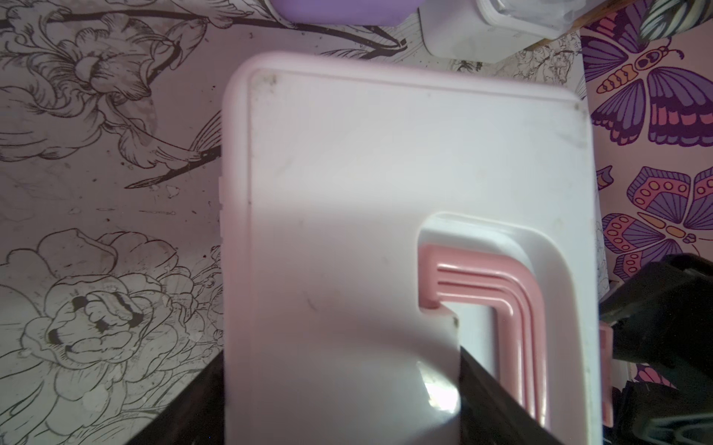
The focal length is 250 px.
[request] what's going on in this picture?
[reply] a big white plastic item with a pink curved part is held up close to the camera, over a surface with line-drawn flowers and some patterned material on the right.
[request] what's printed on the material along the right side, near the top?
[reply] purple and pink butterflies
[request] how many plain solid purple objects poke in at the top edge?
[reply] there's just one.
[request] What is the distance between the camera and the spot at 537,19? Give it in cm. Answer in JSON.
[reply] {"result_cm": 23.6}
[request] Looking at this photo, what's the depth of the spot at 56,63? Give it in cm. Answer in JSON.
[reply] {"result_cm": 13.7}
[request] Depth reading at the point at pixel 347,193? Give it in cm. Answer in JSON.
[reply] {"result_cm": 7.5}
